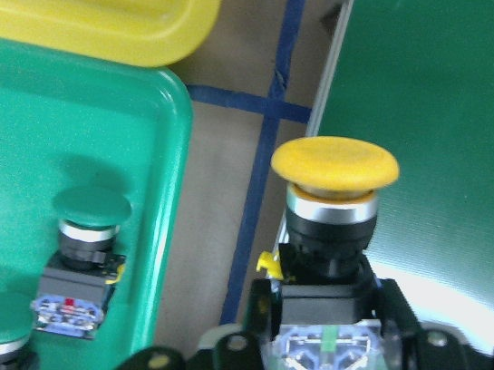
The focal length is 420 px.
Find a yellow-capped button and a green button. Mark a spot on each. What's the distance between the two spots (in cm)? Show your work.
Yellow-capped button: at (329, 163), depth ≈ 13.8 cm
Green button: at (89, 206), depth ≈ 21.9 cm
Difference across the image ≈ 12.0 cm
Depth difference = 21.9 − 13.8 = 8.1 cm
Straight-line distance = √(difference across the image² + depth difference²) = √(12.0² + 8.1²) = 14.5 cm
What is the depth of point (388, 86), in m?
0.18
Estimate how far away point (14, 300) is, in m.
0.25
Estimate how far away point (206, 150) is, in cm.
24.6
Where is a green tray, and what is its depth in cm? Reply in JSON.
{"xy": [85, 121], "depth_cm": 23.5}
